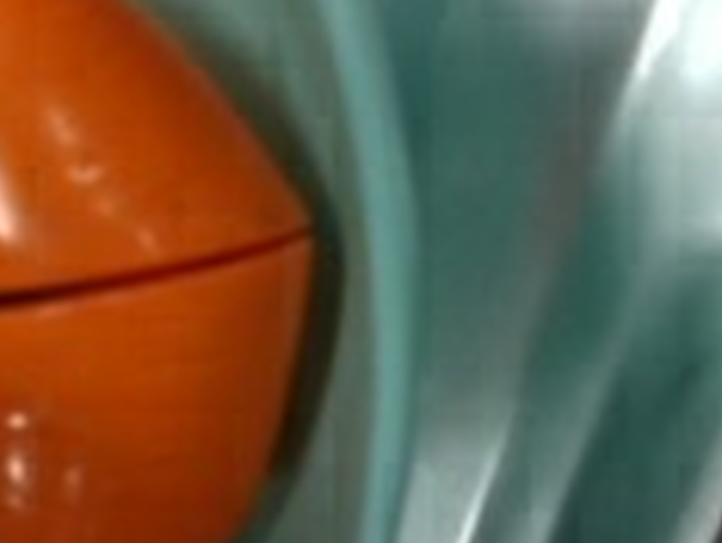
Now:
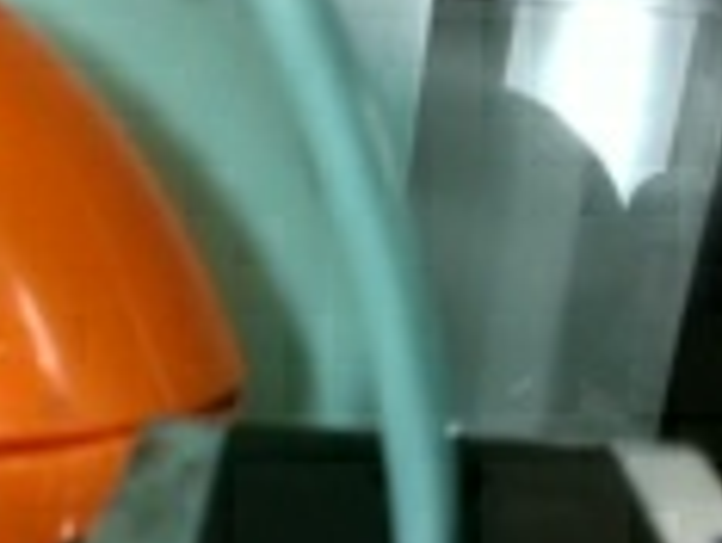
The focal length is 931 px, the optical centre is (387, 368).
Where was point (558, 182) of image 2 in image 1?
out of view
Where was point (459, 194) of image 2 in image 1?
out of view
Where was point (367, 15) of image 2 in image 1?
out of view
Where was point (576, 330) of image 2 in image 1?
out of view
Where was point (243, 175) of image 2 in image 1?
out of view
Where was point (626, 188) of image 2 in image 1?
out of view
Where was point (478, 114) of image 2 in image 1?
out of view
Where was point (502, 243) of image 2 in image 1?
out of view
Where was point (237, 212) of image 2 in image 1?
out of view
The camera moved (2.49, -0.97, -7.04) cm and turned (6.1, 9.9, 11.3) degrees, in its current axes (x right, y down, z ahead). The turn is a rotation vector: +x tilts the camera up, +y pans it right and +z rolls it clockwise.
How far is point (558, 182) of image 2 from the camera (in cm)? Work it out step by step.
In image 1: out of view, so can't triangulate
Estimated depth ≈ 19.0 cm
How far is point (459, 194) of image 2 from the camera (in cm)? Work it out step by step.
In image 1: out of view, so can't triangulate
Estimated depth ≈ 19.8 cm
